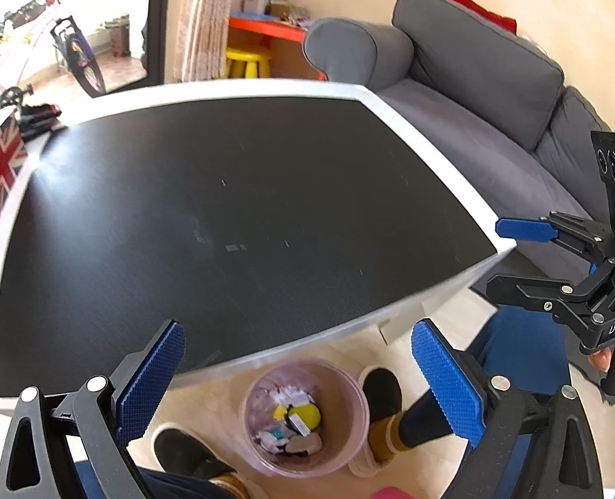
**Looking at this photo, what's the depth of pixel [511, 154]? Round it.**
29 in

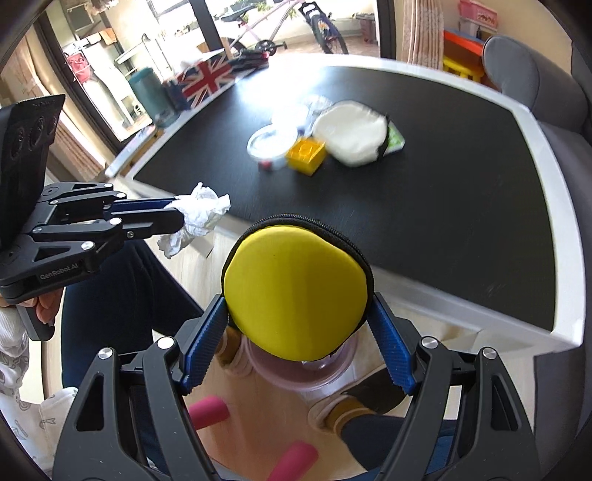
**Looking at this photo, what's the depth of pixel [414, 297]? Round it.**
7 in

